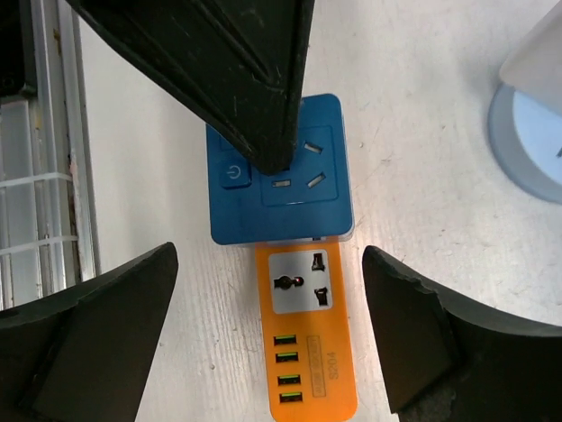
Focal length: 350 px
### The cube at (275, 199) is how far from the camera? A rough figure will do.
Approximately 14 centimeters.

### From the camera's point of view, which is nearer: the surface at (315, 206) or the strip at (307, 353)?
The surface at (315, 206).

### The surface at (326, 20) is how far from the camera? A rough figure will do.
Approximately 25 centimeters.

